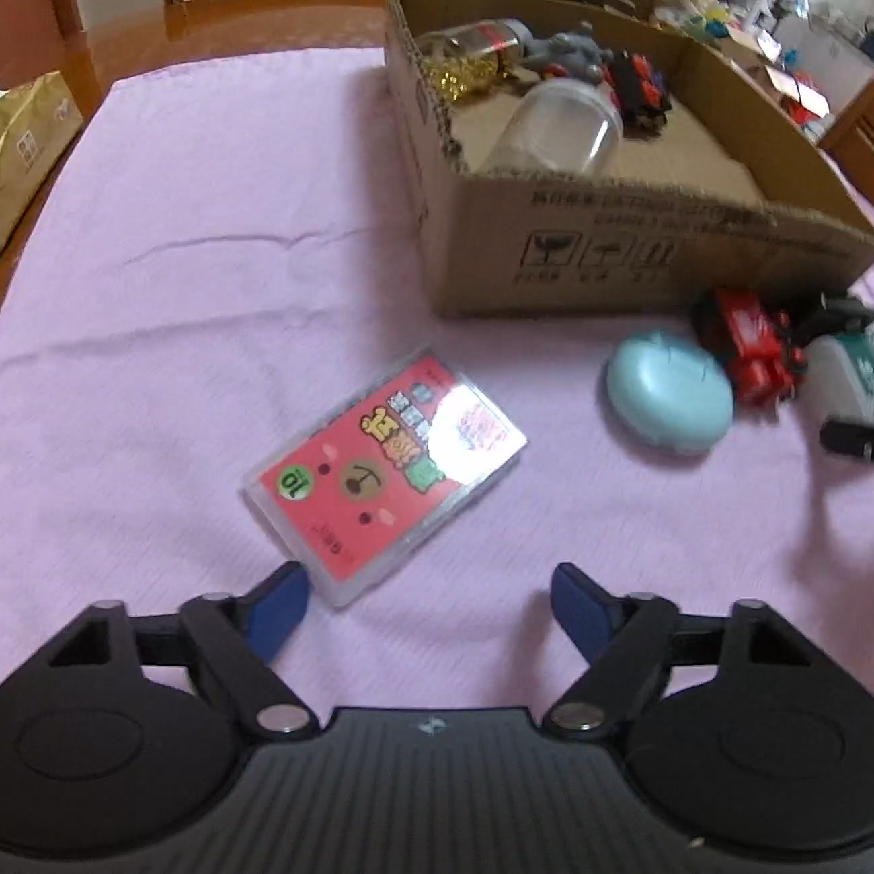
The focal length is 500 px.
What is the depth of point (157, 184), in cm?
21.7
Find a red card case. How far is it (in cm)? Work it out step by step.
Position in the image: (386, 474)
Edge pixels: (288, 549), (487, 397)
Size in pixels = sqrt((487 - 288)^2 + (549 - 397)^2) = 250 px
True size ≈ 9.1 cm
Depth = focal length * true size / size in pixels = 500 * 9.1 / 250 = 18.2 cm
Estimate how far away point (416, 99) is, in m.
0.17
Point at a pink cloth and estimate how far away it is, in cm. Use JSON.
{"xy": [202, 269], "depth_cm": 19.8}
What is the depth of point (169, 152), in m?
0.23
